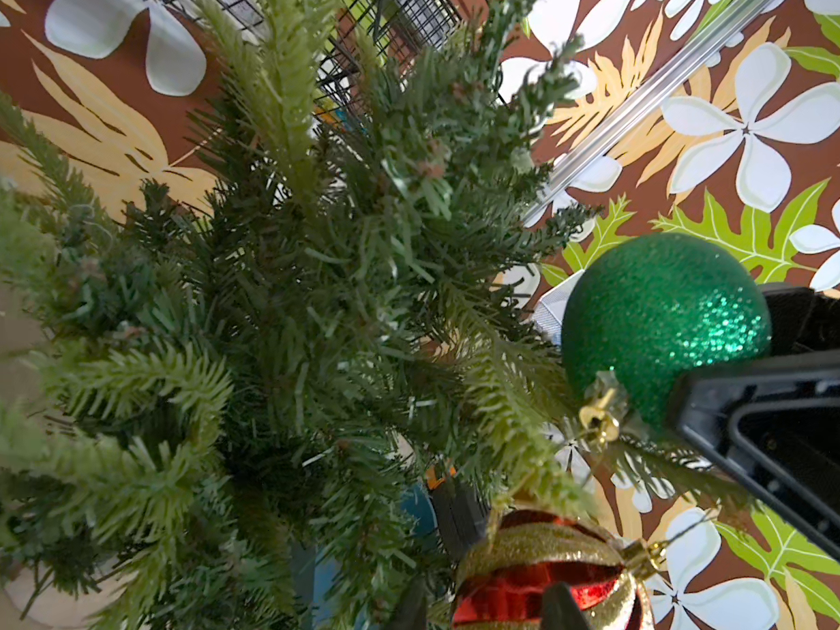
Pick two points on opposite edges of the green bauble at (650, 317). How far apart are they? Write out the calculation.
Physical size ≈ 3.7 cm
Endpoints: (606, 254), (688, 370)
Size in the image = √((688 - 606)² + (370 - 254)²) = 142 px
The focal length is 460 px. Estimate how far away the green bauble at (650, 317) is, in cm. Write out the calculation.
Distance from the camera = focal length · physical size / size in the image = 460 · 3.7 / 142 = 12.0 cm
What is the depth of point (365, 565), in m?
0.152
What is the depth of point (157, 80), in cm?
39.3
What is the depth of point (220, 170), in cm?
20.0
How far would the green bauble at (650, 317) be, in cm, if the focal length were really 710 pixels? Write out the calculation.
Distance from the camera = focal length · physical size / size in the image = 710 · 3.7 / 142 = 18.5 cm
